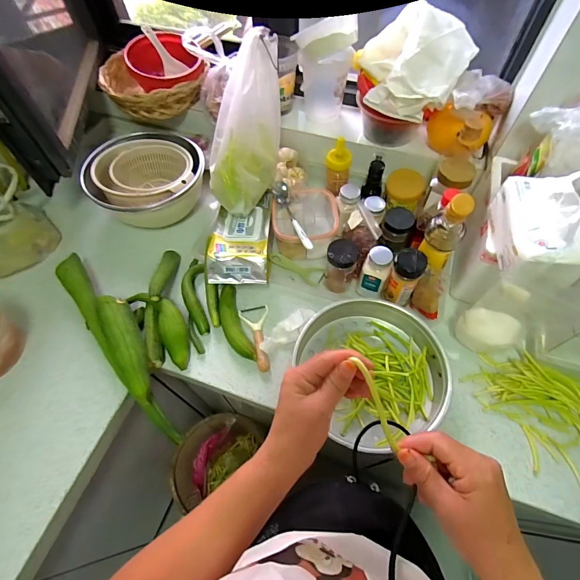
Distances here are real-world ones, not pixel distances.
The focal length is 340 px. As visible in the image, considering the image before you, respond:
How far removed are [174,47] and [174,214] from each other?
1.416ft

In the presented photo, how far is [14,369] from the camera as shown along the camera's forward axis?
0.659 m

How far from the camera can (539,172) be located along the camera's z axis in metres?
0.603

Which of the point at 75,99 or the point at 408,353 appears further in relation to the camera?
the point at 75,99

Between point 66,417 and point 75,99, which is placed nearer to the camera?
point 66,417

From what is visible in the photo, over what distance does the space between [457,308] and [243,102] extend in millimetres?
569

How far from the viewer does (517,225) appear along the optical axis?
1.652 ft

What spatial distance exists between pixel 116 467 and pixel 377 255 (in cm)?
67.0

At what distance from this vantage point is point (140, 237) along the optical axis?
804mm

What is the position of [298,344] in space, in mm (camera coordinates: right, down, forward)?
(15, 95, 604)

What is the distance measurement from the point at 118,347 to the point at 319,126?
68.9 cm

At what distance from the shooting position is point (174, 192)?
2.366ft

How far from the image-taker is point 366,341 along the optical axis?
25.92 inches

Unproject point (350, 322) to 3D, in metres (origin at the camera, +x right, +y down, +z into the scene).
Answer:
(0.119, 0.065, 0.676)

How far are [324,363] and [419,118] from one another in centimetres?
58.9

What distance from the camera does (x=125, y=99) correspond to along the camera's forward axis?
792 millimetres

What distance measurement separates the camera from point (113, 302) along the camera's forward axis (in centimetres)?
63.3

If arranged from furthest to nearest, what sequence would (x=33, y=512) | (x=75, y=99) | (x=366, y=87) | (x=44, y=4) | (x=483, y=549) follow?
(x=44, y=4), (x=75, y=99), (x=366, y=87), (x=33, y=512), (x=483, y=549)

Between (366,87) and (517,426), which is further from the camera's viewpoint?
(366,87)

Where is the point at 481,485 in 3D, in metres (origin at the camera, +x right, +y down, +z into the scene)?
(0.151, 0.154, 0.270)

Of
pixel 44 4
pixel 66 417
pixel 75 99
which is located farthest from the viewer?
pixel 44 4

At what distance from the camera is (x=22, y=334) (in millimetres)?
661

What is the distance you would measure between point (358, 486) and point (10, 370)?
663 millimetres
